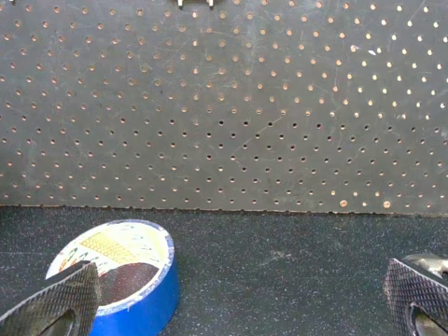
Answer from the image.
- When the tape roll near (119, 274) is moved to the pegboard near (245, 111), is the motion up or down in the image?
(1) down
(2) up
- (2) up
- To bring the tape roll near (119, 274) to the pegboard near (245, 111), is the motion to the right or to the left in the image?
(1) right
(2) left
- (1) right
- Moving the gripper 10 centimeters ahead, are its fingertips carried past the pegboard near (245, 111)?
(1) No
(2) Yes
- (1) No
